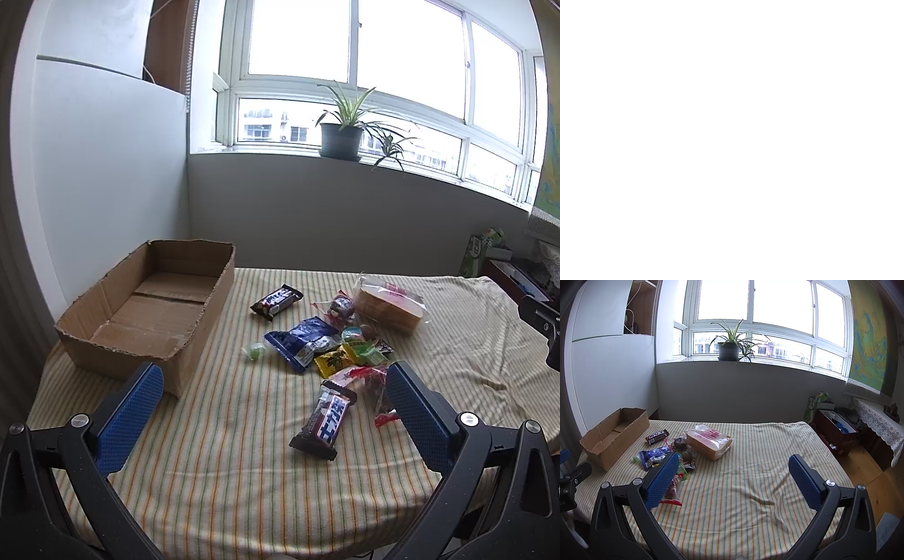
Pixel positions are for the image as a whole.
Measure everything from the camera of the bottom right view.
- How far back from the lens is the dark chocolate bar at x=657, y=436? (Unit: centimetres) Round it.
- 34 centimetres.
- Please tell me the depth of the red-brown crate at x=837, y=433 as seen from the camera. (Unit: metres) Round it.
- Roughly 0.56 metres from the viewpoint.
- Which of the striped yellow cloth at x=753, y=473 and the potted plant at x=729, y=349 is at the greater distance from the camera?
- Looks like the potted plant.
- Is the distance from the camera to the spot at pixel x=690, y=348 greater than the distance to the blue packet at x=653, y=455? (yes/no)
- yes
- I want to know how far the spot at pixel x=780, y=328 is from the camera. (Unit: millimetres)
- About 1256 millimetres from the camera.
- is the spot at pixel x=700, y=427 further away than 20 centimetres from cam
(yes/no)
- yes
